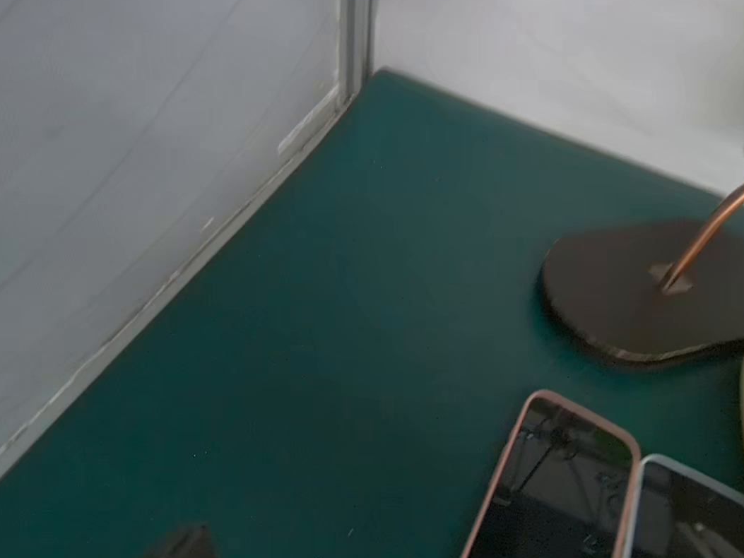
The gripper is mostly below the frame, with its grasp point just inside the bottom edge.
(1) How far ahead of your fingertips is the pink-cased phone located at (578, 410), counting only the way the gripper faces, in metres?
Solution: 0.177 metres.
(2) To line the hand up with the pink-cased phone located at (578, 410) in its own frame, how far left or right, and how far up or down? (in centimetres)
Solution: 8.9 centimetres to the right, 11.7 centimetres down.
